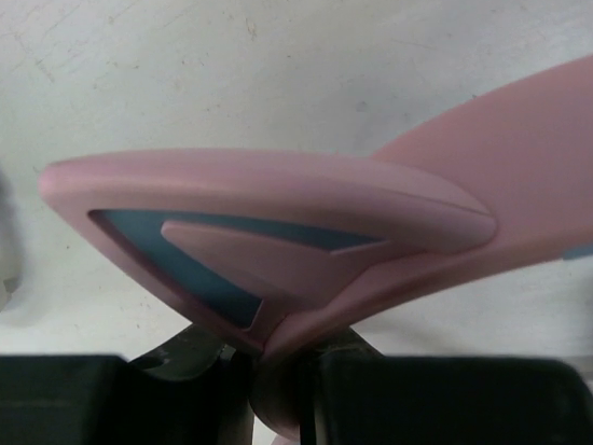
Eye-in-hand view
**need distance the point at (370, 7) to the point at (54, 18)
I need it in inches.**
5.8

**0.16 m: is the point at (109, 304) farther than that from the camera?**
yep

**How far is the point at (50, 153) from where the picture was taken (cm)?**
24.1

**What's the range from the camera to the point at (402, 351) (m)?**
0.215

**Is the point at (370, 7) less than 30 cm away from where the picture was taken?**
yep

